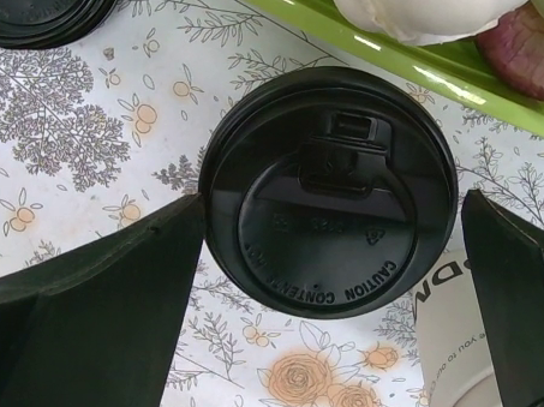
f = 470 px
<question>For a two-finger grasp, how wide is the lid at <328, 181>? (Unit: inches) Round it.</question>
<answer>3 inches.</answer>
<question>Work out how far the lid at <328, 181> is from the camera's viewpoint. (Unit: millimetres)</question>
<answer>141 millimetres.</answer>
